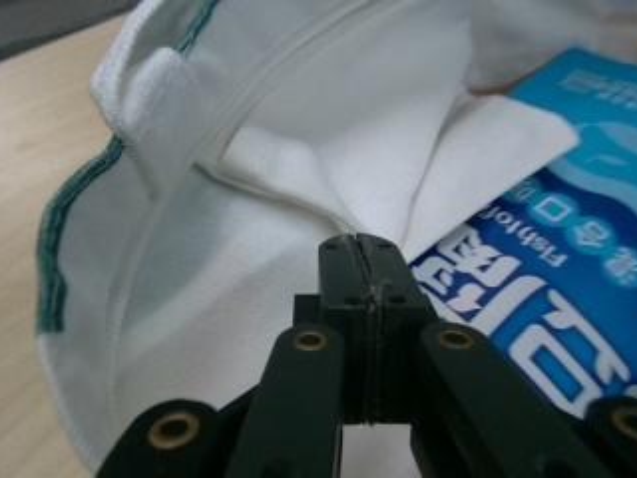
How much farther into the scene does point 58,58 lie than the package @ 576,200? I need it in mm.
around 156 millimeters
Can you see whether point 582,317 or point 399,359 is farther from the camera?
point 582,317
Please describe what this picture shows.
A black gripper is positioned above a white fabric item with green edging, beside a blue package with white lettering, on a pale wooden surface.
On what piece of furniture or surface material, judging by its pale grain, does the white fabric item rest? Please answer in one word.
Wood
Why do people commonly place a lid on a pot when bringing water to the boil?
A lid traps heat, so the water boils sooner.
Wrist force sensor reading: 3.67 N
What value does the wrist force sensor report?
3.67 N
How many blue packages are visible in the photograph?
There is one blue package visible.
